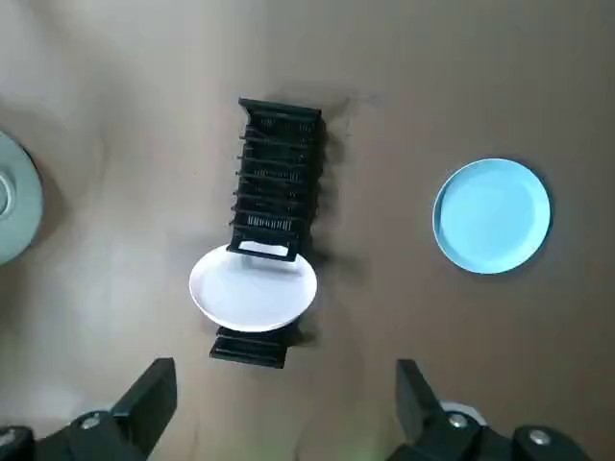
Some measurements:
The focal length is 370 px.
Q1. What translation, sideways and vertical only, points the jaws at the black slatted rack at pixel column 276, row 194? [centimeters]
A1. left 4.4 centimetres / up 6.3 centimetres

